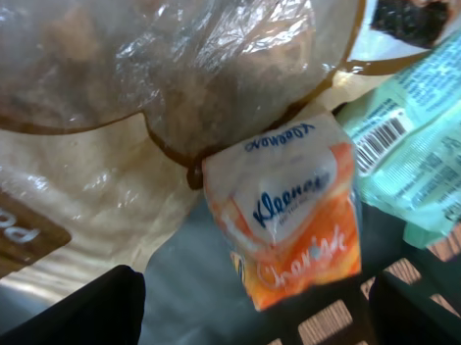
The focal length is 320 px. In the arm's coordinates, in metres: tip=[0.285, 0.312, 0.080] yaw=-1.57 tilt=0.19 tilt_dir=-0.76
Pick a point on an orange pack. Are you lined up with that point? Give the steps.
Orange pack: at (280, 195)
Going straight down, the gripper lands at: (245, 258)
Error right in the picture ≈ 0.010 m
Error up in the picture ≈ 0.024 m
Picture right, in the arm's axes = (cos(yaw), sin(yaw)) = (cos(-1.57), sin(-1.57)) = (0.001, -1.000)
Picture up, in the arm's axes = (-sin(yaw), cos(yaw)) = (1.000, 0.001)
Move = error right × picture right + error up × picture up = 0.010 × (0.001, -1.000) + 0.024 × (1.000, 0.001) = (0.024, -0.010) m
Target = tip + move = (0.285, 0.312) + (0.024, -0.010) = (0.309, 0.302) m
Distance to move = √(0.024² + (-0.010)²) = 0.026 m
Lined up (within 0.02 m)? 0.026 ≥ 0.02, so no
